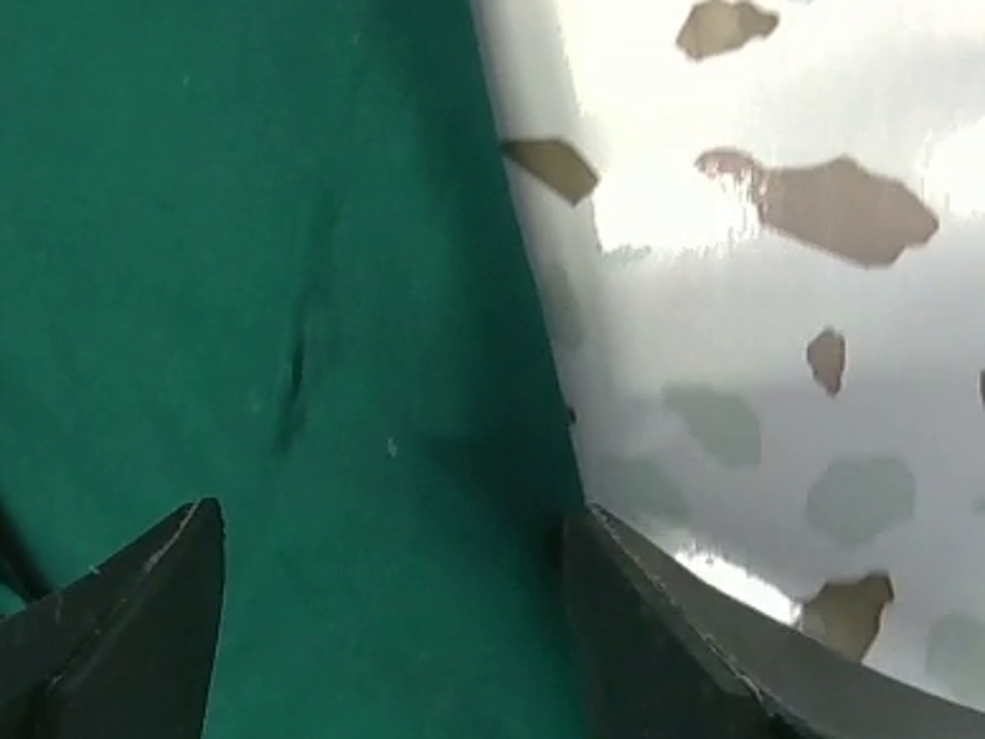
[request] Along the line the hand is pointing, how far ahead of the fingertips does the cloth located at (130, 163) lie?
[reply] around 8.6 cm
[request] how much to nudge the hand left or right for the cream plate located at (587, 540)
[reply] There isn't a cream plate in this view.
